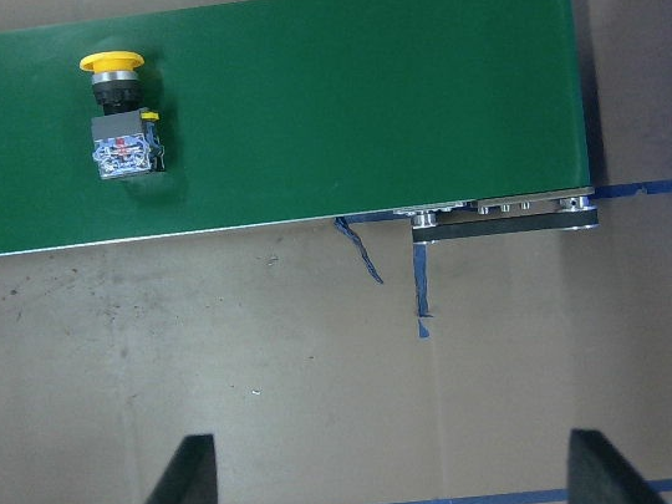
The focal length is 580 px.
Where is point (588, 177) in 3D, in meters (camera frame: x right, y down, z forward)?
(0.169, -0.050, 0.384)

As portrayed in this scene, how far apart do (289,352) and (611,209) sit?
28.2 centimetres

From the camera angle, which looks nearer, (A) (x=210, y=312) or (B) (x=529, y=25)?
(B) (x=529, y=25)

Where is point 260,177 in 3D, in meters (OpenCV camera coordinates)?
(-0.051, -0.051, 0.393)

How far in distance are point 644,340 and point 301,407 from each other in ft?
0.92

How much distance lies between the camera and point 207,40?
1.275 ft

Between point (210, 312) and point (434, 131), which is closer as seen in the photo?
point (434, 131)

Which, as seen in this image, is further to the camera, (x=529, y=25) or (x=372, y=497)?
(x=372, y=497)

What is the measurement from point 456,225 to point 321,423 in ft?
0.65

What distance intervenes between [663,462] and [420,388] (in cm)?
20.7

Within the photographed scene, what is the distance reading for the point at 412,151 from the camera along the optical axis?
38.7 cm

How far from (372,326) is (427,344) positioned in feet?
0.15

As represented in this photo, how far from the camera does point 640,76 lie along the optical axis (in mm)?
447

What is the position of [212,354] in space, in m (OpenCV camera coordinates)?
(-0.100, 0.083, 0.475)

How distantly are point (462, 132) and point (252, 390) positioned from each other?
26.2 cm

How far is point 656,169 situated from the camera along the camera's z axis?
451 millimetres

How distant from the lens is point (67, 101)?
0.40 metres

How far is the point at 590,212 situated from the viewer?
15.04 inches

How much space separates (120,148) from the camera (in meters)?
0.37

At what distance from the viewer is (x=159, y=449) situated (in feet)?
1.58

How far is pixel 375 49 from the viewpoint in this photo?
384mm
